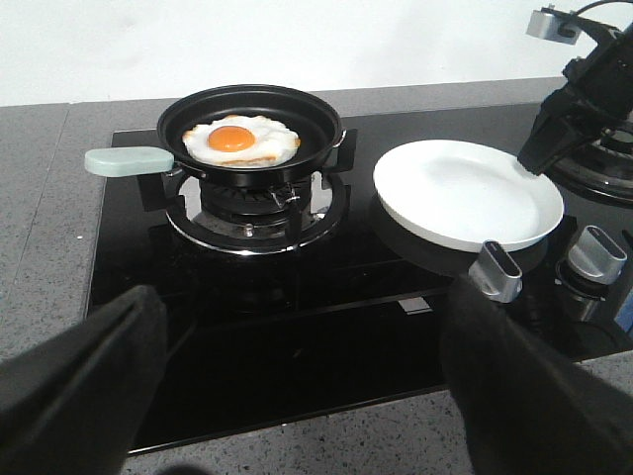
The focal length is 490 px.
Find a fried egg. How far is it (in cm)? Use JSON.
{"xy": [235, 141], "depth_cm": 43.3}
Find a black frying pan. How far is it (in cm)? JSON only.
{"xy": [307, 114], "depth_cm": 48.4}
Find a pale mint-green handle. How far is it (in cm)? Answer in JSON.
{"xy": [126, 160], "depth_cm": 33.3}
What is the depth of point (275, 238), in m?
0.430
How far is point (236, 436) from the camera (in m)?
0.302
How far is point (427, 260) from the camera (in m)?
0.430
